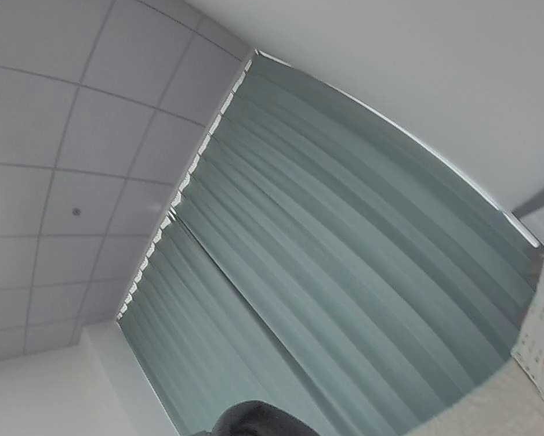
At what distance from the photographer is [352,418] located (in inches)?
68.00

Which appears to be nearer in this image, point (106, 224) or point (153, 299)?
point (106, 224)

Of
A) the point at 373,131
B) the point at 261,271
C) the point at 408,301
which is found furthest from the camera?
the point at 261,271

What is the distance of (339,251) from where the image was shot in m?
1.93

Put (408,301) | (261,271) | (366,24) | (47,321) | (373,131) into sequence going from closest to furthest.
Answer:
(366,24) → (408,301) → (373,131) → (261,271) → (47,321)

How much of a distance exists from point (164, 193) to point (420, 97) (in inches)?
88.13

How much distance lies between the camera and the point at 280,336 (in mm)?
2081

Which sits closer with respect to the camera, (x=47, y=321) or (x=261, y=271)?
(x=261, y=271)

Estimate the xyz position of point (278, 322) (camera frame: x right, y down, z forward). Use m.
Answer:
(0.063, 0.746, 2.102)

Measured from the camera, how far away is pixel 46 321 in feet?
8.07

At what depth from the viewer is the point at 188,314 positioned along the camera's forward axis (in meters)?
2.60

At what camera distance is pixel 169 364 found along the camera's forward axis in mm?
2695

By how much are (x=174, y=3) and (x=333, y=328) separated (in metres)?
2.33

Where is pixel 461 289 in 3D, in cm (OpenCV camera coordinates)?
(106.3, 34.8, 153.6)

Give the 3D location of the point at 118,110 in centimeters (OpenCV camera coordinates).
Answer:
(-102.0, -78.1, 189.0)

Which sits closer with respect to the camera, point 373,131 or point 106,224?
point 373,131

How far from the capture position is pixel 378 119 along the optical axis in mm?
1872

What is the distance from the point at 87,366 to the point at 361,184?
3442 millimetres

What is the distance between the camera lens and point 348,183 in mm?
1944

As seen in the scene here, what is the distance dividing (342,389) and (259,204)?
1.43m

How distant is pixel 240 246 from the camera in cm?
234.4

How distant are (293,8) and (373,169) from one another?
1.11m

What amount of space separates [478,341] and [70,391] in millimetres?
3724
